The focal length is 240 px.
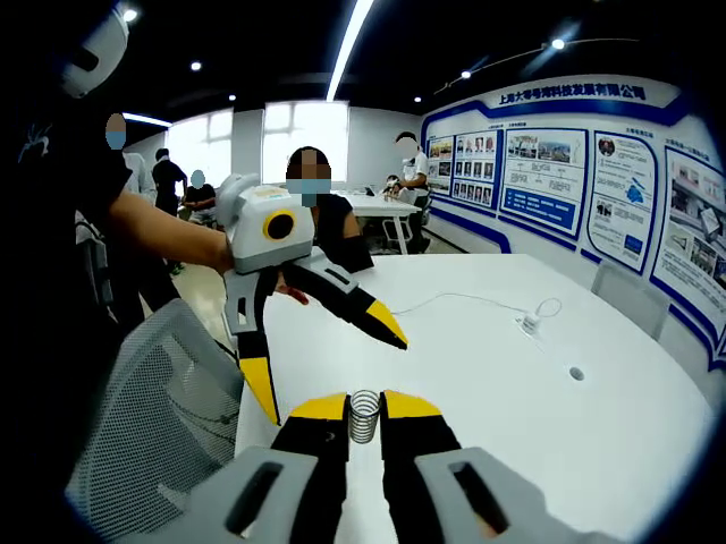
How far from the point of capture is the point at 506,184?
7.748 feet

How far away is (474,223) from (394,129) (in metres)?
2.651

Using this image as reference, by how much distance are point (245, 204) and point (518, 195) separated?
2.888 m

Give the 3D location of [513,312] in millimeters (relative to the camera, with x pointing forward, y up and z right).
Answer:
(541, -80, 382)

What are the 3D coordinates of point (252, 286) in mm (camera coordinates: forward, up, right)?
(184, -4, -96)

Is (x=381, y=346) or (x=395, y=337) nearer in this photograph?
(x=395, y=337)

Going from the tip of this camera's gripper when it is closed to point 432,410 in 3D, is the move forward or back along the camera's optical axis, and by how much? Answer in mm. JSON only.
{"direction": "back", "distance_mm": 44}

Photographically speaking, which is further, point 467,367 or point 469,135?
point 469,135

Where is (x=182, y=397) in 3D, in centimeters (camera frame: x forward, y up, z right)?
(21.6, -15.2, -24.2)

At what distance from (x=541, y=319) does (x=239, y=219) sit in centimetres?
67.6

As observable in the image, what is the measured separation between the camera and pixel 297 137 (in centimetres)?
386.9

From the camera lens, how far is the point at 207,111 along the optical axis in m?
3.093

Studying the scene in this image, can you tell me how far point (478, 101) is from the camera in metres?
2.411

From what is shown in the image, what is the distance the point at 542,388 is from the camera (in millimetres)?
307

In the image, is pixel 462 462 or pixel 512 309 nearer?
pixel 462 462

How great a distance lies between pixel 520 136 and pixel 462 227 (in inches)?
68.25

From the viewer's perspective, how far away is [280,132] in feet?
12.302

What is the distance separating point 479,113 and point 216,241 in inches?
144.36

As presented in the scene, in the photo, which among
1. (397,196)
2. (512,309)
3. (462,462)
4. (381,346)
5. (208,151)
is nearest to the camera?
(462,462)

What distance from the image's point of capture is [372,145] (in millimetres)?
4189

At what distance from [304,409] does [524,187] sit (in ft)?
9.491

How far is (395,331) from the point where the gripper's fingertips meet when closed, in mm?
80

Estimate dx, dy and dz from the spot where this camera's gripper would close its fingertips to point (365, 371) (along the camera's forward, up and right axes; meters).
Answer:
(0.242, -0.083, -0.006)

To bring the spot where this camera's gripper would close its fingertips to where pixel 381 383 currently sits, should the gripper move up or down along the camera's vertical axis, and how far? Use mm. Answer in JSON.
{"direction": "down", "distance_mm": 95}

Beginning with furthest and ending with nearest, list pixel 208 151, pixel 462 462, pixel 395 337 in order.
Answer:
pixel 208 151, pixel 395 337, pixel 462 462

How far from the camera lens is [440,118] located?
343.4 cm

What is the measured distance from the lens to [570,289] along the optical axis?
68.7cm
